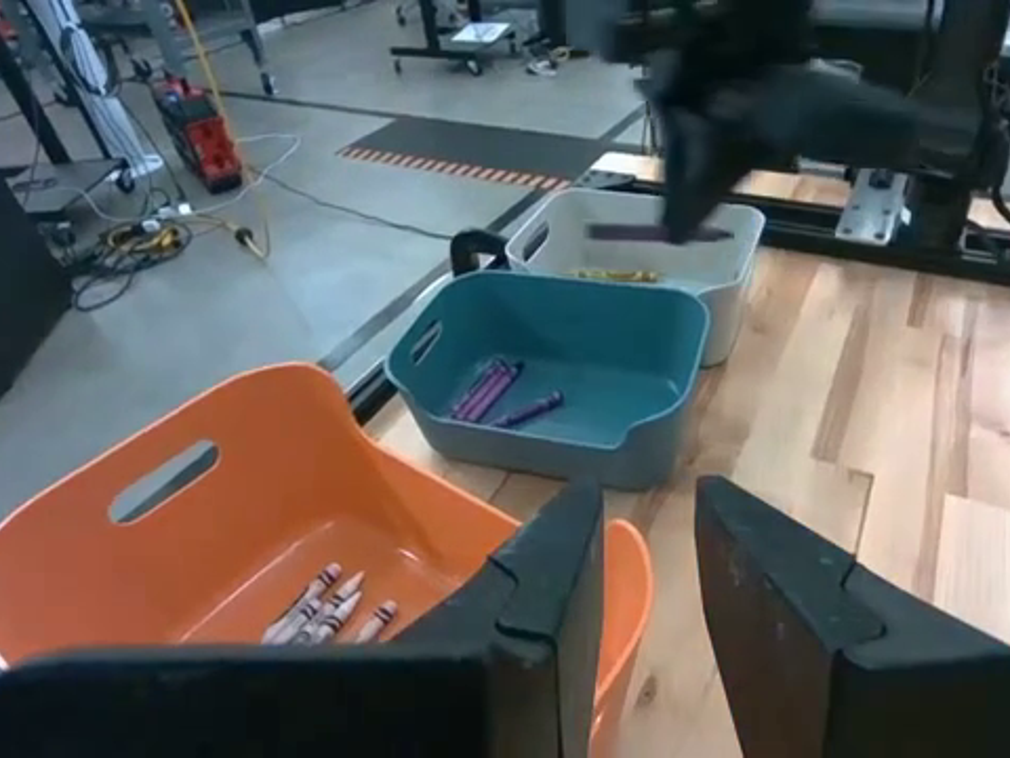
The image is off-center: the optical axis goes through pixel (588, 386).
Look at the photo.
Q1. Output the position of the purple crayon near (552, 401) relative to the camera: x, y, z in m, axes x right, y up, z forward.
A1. (-0.028, -0.012, 0.518)

